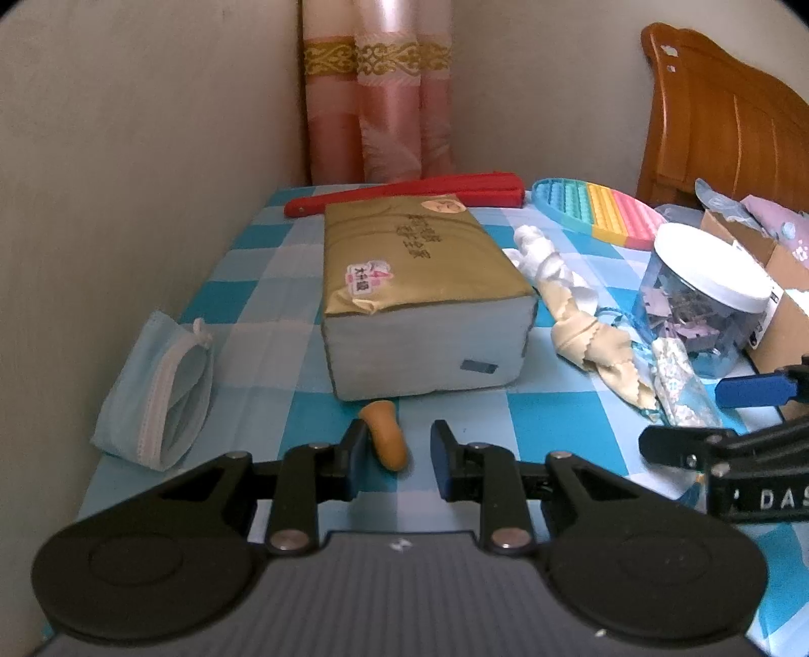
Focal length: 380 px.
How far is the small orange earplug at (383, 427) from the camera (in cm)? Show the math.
Actual span ≈ 3.1 cm
Opposite edges: (372, 401), (402, 468)
Span in pixels = sqrt((402 - 372)^2 + (468 - 401)^2) = 73 px
Depth = focal length * actual span / span in pixels = 380 * 3.1 / 73 = 16.1 cm
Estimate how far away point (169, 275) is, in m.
0.227
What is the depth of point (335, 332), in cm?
15.0
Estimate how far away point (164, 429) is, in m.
0.140
